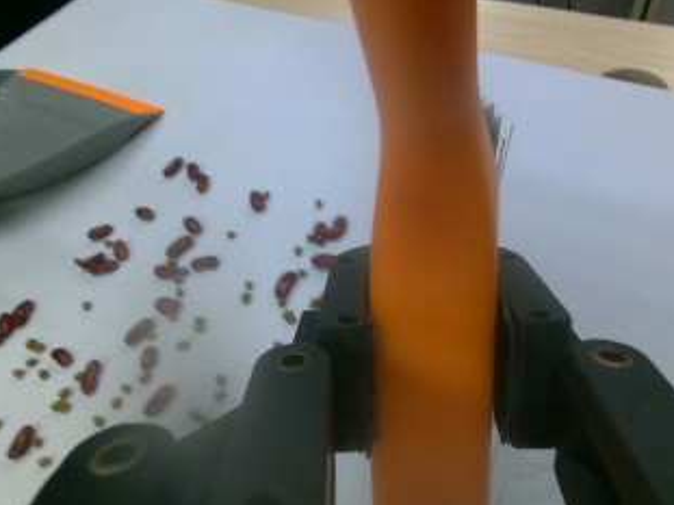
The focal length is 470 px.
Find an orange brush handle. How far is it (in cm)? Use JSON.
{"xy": [434, 232], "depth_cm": 8.2}
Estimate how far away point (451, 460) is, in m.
0.083
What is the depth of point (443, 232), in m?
0.082
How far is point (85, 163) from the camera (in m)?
0.330
